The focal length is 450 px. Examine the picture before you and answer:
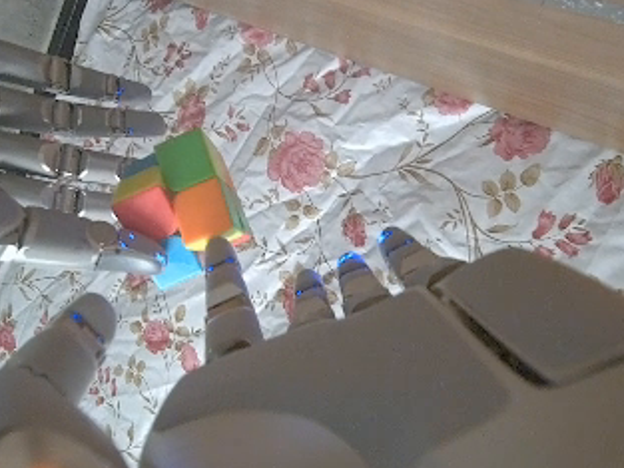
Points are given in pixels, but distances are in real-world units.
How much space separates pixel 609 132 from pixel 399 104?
0.22m

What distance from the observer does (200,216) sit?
0.20 m

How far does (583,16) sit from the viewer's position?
273mm

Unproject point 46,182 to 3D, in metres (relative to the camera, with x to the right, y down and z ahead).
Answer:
(-0.144, -0.026, 0.232)

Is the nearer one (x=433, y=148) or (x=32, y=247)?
(x=32, y=247)

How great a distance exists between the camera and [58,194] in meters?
0.23

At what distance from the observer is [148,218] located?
0.20 meters

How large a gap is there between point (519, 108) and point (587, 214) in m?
0.12

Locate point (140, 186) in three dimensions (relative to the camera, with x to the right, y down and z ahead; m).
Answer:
(-0.080, -0.021, 0.202)

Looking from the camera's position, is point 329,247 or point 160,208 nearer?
point 160,208

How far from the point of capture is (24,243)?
0.17 metres

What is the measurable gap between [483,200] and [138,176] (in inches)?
16.26

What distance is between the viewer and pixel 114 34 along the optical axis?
726 millimetres

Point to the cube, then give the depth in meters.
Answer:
[182,198], 0.205 meters

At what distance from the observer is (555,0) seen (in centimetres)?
27.1

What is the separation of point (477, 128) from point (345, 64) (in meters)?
0.18

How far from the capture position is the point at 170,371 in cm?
65.8

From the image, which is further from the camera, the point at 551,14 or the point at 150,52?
the point at 150,52
